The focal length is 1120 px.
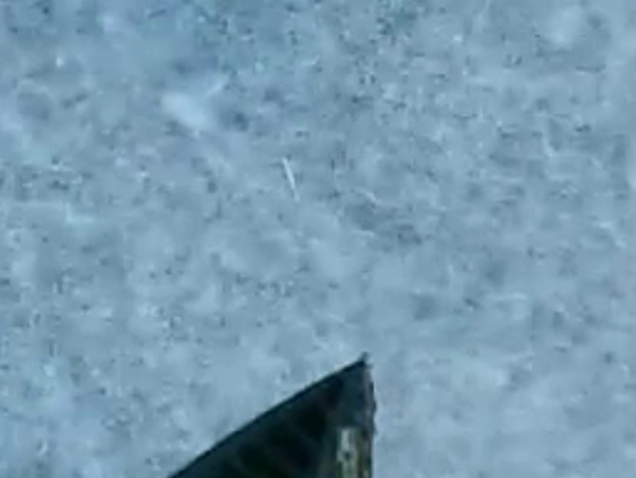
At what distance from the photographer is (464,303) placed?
6.42 inches

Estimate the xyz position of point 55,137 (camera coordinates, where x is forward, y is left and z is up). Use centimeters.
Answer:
(15.6, 3.6, 1.4)

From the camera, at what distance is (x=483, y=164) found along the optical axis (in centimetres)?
15.9

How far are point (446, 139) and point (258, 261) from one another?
0.032 m

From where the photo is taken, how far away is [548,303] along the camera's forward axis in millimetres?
163

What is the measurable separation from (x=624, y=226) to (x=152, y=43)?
7.2cm

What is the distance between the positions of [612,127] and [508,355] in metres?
0.037

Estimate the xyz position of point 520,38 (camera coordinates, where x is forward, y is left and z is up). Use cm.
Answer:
(15.5, -2.8, 2.8)

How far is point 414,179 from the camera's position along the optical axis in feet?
0.524

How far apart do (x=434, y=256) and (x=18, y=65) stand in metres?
0.063

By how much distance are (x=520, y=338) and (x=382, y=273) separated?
0.075ft

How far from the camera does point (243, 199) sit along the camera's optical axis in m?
0.159

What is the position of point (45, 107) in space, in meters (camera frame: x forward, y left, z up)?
(0.155, 0.037, 0.018)

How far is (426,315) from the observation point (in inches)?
6.43

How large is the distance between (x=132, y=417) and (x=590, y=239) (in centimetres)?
7.1

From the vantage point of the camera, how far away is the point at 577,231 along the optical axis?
0.526 ft

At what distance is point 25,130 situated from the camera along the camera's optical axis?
0.155 metres

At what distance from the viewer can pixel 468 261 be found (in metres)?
0.162
